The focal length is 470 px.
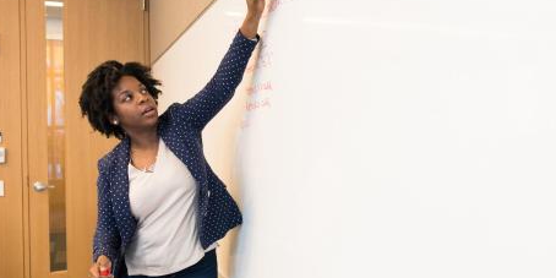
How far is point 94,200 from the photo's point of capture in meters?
3.40

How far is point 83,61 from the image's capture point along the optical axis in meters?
3.34

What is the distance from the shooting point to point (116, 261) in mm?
1435

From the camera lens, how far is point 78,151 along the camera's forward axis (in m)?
3.35

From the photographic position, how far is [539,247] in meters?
0.50

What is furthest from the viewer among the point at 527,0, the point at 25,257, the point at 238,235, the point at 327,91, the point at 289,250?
the point at 25,257

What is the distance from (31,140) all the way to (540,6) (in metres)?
3.35

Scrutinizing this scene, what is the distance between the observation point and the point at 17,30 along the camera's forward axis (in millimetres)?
3166

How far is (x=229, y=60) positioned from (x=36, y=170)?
2531 millimetres

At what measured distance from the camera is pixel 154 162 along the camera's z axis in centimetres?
144

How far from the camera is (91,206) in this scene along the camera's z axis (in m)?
3.38

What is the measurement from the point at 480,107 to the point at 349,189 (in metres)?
0.33

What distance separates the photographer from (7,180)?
10.4 ft

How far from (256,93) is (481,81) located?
777 mm

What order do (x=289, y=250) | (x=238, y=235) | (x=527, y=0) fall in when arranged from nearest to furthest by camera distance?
(x=527, y=0), (x=289, y=250), (x=238, y=235)

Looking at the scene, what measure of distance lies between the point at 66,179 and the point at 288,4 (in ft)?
9.03

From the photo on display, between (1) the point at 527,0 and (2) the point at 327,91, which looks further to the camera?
(2) the point at 327,91

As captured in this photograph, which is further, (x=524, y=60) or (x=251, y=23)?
(x=251, y=23)

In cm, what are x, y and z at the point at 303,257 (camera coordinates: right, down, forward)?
(5, 25, 101)

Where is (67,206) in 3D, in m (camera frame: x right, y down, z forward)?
(-1.45, 0.46, 3.33)

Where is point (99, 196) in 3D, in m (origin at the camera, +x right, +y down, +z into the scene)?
(-0.54, 0.17, 1.46)

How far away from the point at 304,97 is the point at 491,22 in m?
0.50

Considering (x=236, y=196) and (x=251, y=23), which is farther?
(x=236, y=196)
